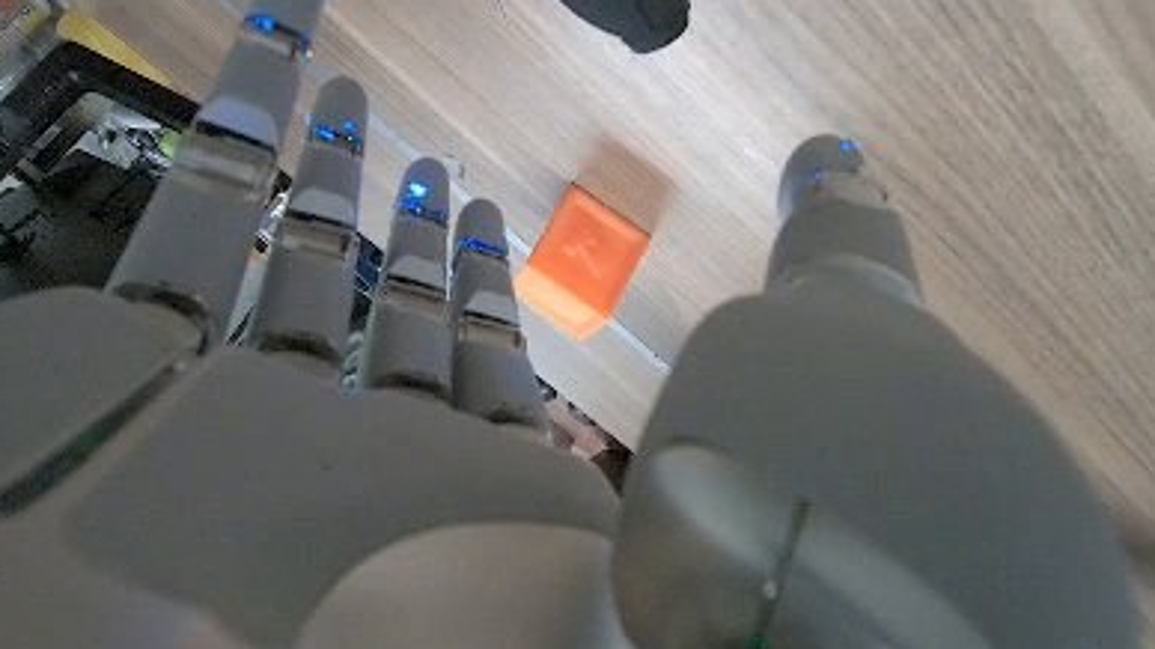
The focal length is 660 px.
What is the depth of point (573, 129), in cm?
34.3
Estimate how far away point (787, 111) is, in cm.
25.5
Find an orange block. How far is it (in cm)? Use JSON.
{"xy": [576, 275], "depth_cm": 37.3}
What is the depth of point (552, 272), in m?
0.37
